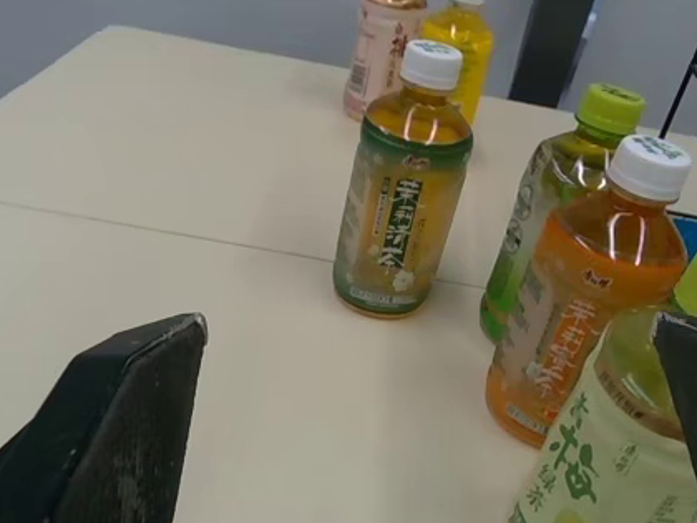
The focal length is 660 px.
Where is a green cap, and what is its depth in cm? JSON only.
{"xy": [611, 108], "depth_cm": 31.3}
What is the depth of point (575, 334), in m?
0.283
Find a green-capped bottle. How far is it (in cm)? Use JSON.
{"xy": [566, 166], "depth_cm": 33.0}
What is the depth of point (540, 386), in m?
0.305
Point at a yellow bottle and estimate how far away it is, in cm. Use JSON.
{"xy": [460, 25], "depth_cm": 49.2}
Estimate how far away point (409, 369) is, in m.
0.356
